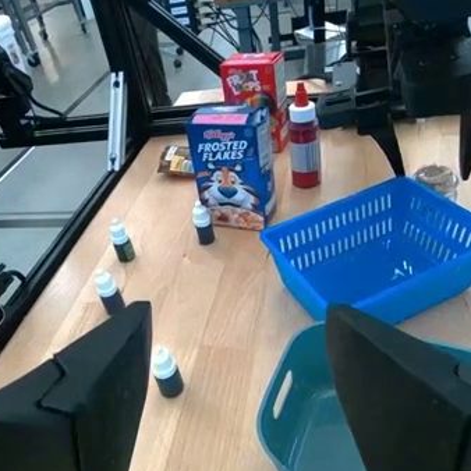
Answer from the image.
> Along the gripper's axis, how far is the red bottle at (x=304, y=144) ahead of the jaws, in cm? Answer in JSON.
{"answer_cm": 41.0}
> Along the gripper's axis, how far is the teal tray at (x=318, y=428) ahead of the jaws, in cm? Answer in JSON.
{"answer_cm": 14.1}
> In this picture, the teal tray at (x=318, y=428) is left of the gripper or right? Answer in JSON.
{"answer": "right"}
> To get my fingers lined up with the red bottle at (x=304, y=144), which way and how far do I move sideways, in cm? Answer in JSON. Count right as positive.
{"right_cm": 10.2}
